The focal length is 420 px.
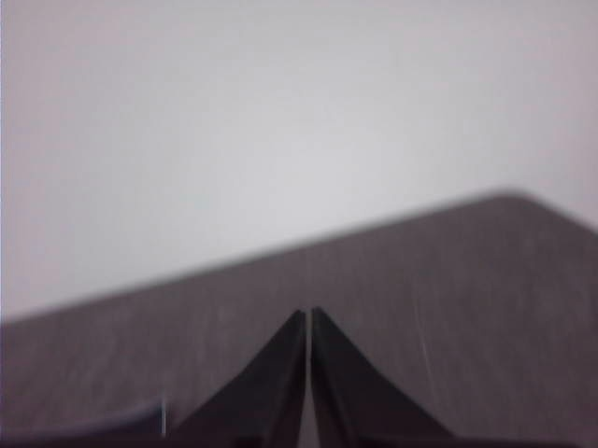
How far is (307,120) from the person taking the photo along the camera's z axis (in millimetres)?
705

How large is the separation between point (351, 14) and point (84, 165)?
1.624ft

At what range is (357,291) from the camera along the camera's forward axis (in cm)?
60.9

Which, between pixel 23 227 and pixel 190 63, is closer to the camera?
pixel 190 63

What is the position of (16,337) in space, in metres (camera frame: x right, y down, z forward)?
(-0.517, 0.204, 0.754)

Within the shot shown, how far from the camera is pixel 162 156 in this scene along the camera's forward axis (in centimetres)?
71.1

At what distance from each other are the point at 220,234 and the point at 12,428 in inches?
15.99

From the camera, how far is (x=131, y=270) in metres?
0.798

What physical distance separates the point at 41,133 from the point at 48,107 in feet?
0.149

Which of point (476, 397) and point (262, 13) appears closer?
point (476, 397)

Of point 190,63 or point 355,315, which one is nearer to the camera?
point 355,315

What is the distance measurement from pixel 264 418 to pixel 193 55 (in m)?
0.669

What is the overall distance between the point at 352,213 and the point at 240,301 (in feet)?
0.857

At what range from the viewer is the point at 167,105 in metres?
0.678

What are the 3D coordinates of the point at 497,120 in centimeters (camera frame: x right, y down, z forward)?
(32.7, -17.5, 72.9)

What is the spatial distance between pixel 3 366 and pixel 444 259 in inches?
27.90

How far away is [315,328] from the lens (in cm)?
11.3

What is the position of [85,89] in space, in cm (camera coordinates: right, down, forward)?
(-34.3, -20.8, 65.9)

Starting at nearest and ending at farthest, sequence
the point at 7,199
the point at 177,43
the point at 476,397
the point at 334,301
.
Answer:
the point at 476,397 < the point at 334,301 < the point at 177,43 < the point at 7,199

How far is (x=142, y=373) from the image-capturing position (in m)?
0.561

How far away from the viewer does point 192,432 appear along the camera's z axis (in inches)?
2.65

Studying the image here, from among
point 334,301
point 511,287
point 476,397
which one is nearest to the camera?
point 476,397

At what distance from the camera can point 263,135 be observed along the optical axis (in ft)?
2.330
